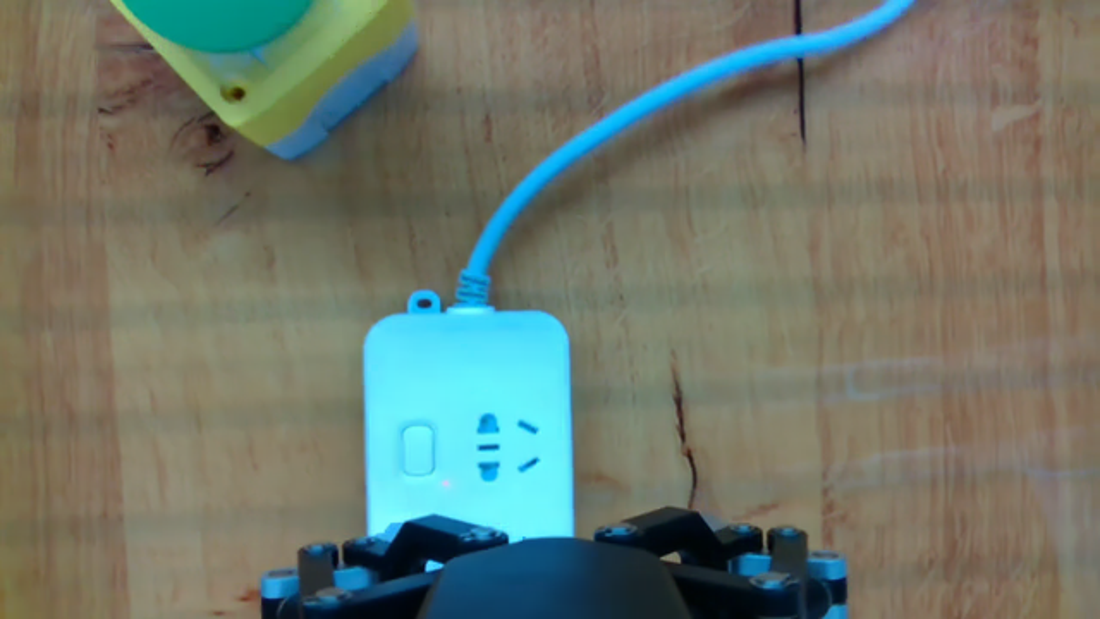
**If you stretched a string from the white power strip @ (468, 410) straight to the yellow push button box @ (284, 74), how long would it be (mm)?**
125 millimeters

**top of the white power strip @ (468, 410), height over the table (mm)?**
31 millimeters

